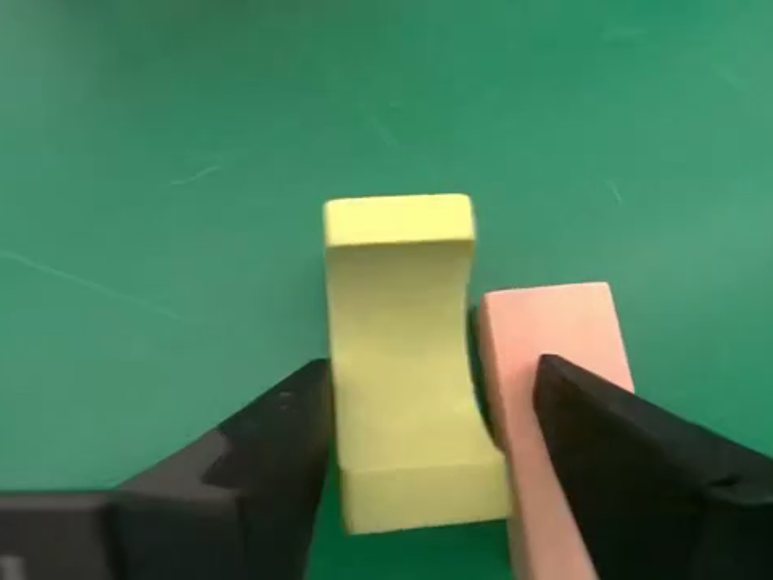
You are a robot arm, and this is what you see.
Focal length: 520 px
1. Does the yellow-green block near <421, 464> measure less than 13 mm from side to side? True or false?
false
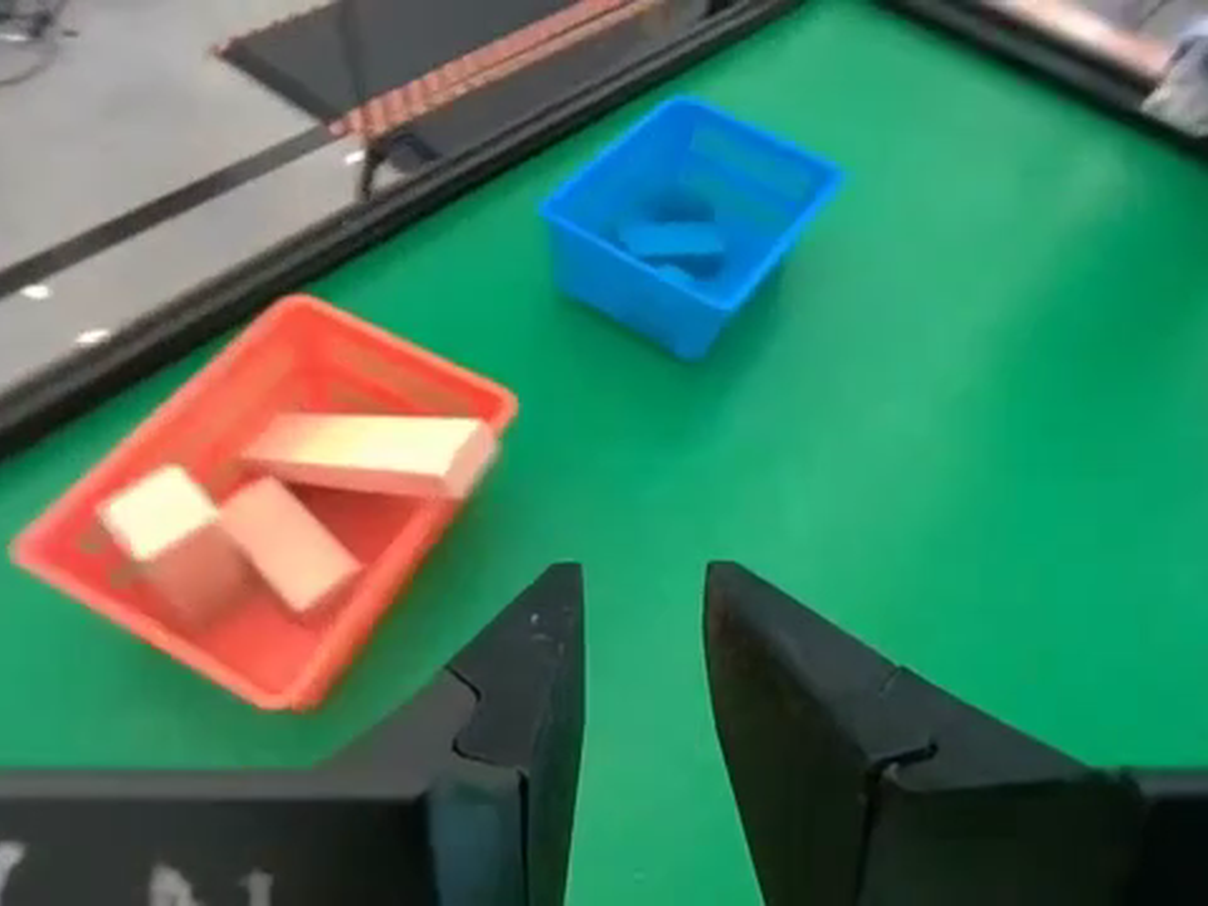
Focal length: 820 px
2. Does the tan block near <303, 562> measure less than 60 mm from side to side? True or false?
true
